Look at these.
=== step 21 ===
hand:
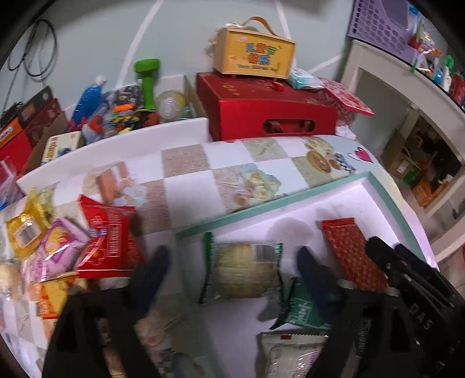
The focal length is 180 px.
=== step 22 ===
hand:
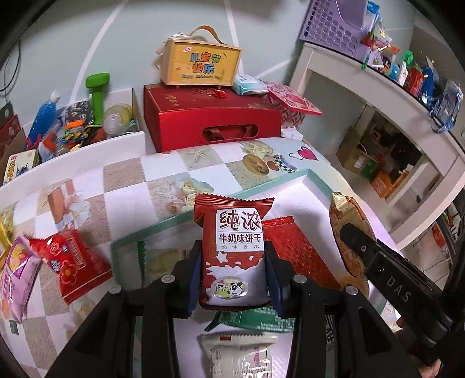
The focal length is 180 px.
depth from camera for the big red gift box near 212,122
Around 0.351 meters.

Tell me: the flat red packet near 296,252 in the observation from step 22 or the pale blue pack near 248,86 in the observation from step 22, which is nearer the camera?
The flat red packet.

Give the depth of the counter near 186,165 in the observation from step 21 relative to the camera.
Around 0.224 meters.

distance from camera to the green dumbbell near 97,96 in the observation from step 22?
Around 0.310 meters.

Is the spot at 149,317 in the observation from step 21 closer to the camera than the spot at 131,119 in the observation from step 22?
Yep.

